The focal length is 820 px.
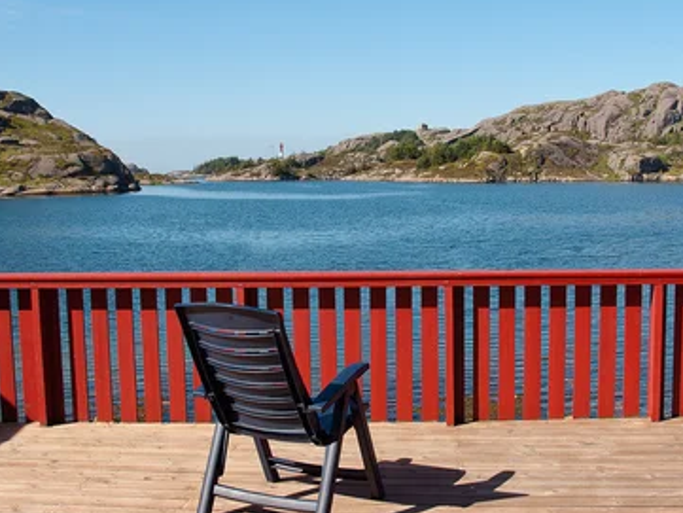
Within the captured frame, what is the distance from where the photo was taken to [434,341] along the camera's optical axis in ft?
19.4

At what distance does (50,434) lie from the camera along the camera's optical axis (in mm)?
5917

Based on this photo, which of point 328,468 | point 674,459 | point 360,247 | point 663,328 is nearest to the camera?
point 328,468

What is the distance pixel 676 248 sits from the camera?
38272 mm

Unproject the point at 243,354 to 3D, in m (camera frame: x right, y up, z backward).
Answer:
(-0.46, -0.47, -3.92)

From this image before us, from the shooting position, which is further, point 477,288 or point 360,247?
point 360,247

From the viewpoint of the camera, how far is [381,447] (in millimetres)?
5422

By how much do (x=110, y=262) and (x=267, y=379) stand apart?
1354 inches

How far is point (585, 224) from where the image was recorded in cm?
5664

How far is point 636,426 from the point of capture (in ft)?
18.3

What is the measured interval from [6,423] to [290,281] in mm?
2368

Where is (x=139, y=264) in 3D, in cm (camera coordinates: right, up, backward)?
(-860, -33, -3599)

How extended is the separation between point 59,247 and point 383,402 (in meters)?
42.3

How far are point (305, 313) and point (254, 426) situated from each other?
6.62ft

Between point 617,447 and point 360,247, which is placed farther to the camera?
point 360,247

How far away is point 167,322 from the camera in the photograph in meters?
6.13

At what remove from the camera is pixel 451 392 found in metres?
5.83

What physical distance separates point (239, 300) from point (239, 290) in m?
0.08

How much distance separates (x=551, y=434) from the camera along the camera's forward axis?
5480 millimetres

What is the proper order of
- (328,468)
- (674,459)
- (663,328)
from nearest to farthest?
(328,468) → (674,459) → (663,328)

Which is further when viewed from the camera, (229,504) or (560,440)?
(560,440)

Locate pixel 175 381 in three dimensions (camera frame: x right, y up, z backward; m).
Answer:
(-1.21, -0.91, -6.11)

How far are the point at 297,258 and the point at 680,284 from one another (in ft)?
104
